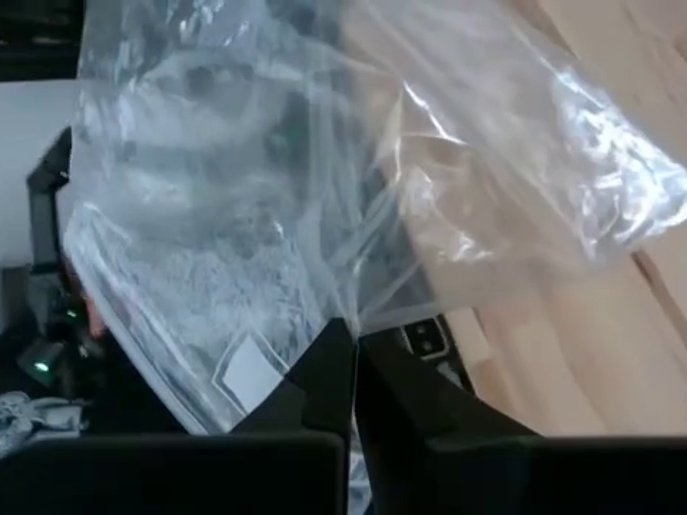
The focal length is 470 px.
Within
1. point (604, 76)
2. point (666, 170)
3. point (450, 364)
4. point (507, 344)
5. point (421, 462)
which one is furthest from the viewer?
point (450, 364)

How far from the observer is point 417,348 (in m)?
0.502

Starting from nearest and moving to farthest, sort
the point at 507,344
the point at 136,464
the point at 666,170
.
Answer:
the point at 136,464 < the point at 666,170 < the point at 507,344

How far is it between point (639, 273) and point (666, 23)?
0.146 metres

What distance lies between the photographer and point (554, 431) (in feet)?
1.315

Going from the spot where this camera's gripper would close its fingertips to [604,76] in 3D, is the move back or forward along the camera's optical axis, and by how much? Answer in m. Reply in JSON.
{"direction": "forward", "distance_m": 0.196}

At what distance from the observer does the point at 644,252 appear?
0.992 feet

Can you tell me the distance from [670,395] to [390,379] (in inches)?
12.21

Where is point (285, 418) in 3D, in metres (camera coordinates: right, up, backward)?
(-0.008, -0.022, -0.061)

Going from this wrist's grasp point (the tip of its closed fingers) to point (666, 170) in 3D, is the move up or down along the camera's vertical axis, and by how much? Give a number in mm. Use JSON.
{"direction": "up", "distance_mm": 69}

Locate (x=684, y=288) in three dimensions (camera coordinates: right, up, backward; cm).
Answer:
(19.9, -1.8, -28.4)

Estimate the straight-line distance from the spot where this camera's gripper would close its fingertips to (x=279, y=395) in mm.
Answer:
43

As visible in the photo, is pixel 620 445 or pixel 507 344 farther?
pixel 507 344

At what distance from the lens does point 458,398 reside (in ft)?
0.227

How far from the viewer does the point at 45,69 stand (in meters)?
0.545

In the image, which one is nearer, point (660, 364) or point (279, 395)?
point (279, 395)

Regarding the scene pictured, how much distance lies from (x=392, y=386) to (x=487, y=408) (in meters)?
0.014

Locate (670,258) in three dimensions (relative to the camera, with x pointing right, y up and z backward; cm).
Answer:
(19.4, 0.0, -28.9)

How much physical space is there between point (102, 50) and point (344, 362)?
255 millimetres

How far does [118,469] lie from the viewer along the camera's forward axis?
0.034 metres

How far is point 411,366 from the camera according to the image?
3.15 inches

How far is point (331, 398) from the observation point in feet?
0.221

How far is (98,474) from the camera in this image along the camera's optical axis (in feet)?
0.111

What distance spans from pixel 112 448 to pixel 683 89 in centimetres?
32.8

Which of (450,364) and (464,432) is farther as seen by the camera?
(450,364)

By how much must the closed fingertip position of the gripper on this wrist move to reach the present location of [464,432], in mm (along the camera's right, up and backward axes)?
(13, -3, 51)

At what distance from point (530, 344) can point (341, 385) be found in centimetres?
37.7
